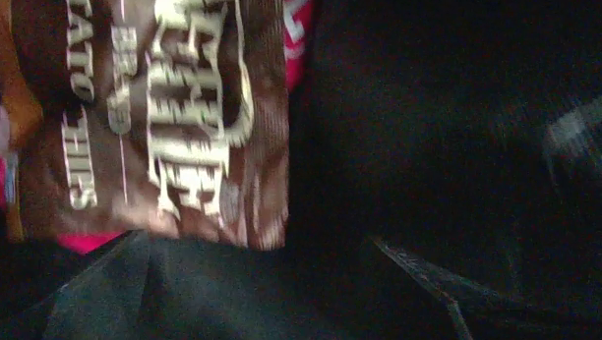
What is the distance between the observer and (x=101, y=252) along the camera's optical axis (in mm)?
114

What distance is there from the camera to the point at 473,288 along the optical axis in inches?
3.88

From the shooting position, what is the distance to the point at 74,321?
87mm

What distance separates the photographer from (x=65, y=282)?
9.1 centimetres

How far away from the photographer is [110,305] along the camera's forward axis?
0.360 feet

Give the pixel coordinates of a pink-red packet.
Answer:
(300, 14)

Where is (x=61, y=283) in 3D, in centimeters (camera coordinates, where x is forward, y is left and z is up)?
(9.0, 5.4, -2.6)

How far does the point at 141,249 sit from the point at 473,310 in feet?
0.33

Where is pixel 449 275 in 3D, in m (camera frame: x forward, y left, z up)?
(0.106, -0.036, -0.026)

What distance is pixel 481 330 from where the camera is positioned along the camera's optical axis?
0.243 ft

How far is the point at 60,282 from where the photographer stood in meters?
0.09

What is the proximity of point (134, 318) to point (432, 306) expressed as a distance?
0.09m

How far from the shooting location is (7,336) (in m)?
0.06

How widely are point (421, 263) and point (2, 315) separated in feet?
0.32

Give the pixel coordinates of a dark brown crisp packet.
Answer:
[170, 102]
